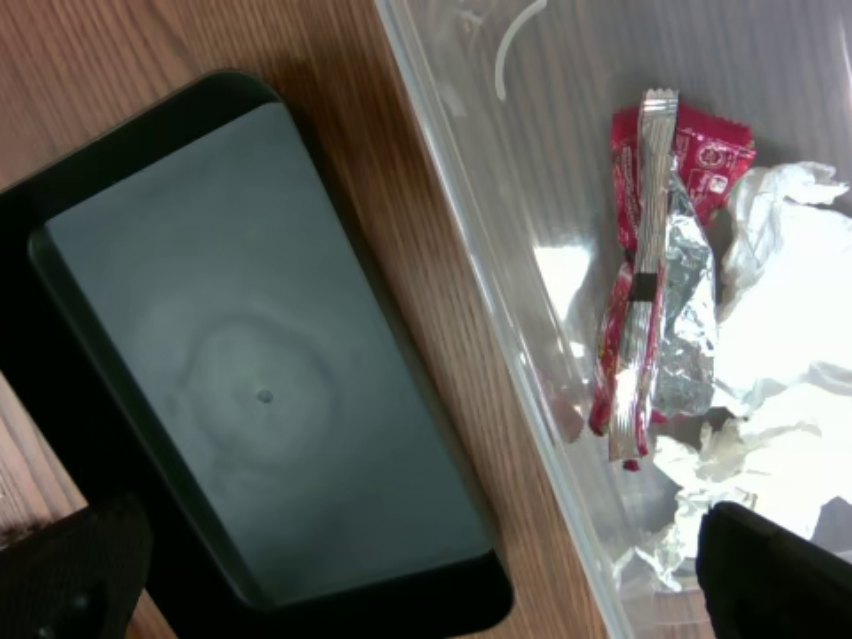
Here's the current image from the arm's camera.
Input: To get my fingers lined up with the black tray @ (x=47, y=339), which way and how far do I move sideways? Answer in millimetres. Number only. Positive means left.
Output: +193
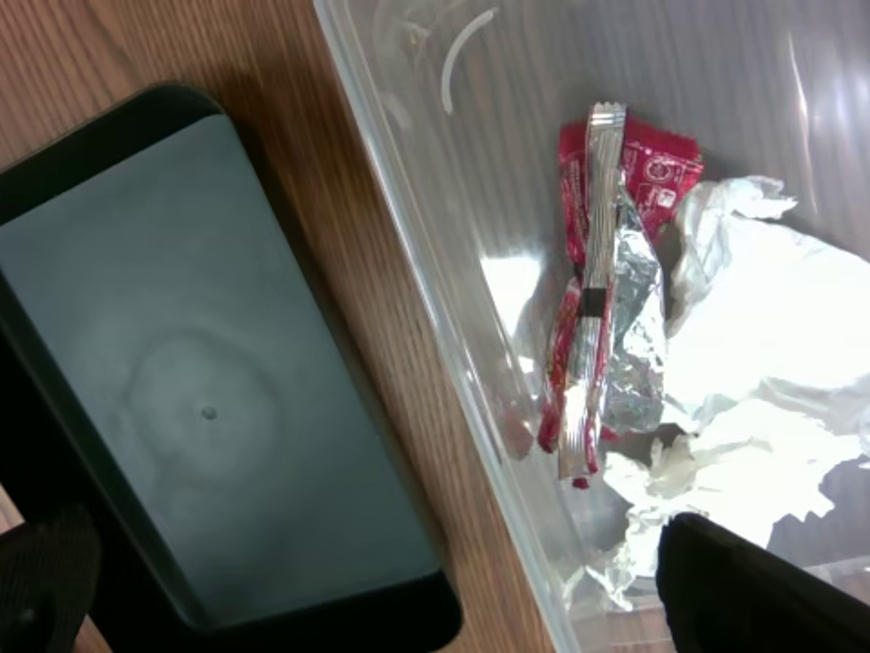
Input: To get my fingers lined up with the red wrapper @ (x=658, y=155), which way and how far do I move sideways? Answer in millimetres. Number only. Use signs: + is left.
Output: -95
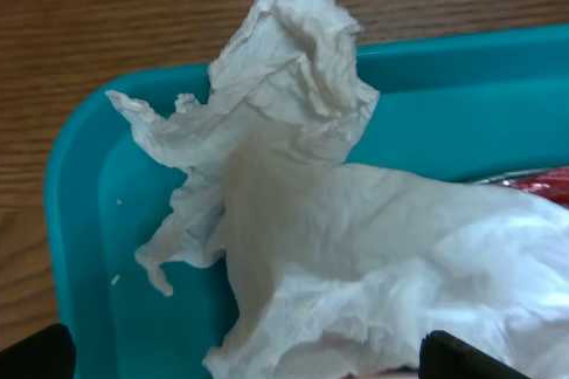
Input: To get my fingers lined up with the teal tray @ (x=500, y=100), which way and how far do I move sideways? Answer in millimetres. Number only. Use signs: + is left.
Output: -93
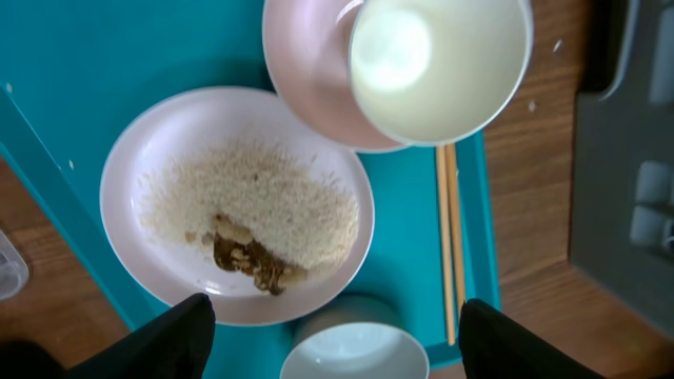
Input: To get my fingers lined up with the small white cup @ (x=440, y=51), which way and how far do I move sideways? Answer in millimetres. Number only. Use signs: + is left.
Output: -61
